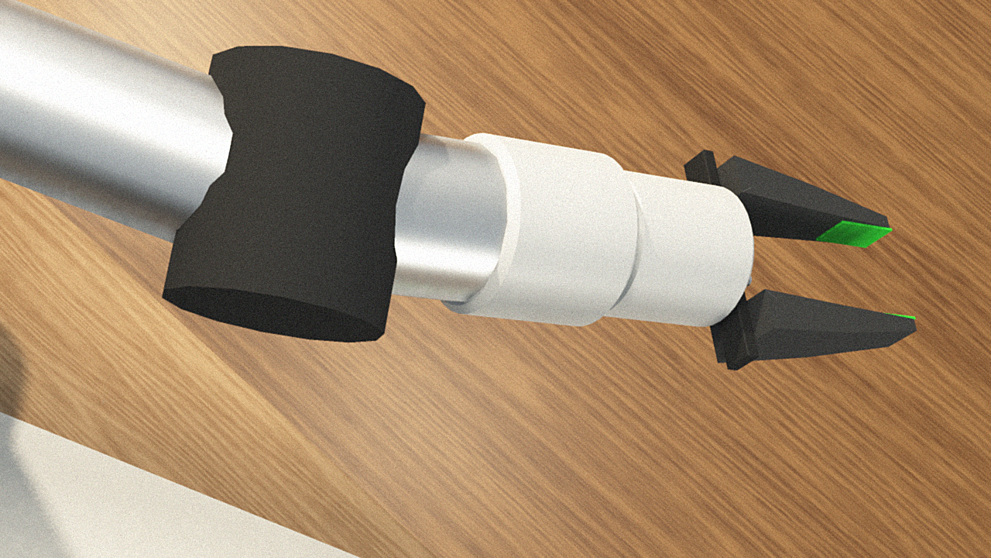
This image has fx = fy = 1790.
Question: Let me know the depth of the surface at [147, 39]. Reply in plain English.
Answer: From the viewpoint of this photo, the surface at [147, 39] is 1.856 m away.

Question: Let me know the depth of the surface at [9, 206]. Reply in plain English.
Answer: From the viewpoint of this photo, the surface at [9, 206] is 1.046 m away.

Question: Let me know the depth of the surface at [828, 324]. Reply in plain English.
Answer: From the viewpoint of this photo, the surface at [828, 324] is 0.731 m away.

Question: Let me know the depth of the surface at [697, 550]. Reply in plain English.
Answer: From the viewpoint of this photo, the surface at [697, 550] is 1.753 m away.

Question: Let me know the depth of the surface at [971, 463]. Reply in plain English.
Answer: From the viewpoint of this photo, the surface at [971, 463] is 1.776 m away.

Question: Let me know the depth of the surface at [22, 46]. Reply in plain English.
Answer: From the viewpoint of this photo, the surface at [22, 46] is 0.598 m away.

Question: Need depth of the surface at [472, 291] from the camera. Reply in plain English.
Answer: Measured from the camera, the surface at [472, 291] is 0.655 m away.

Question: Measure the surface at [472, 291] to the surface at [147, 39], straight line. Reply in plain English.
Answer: The actual distance between the surface at [472, 291] and the surface at [147, 39] is close to 1.277 m.

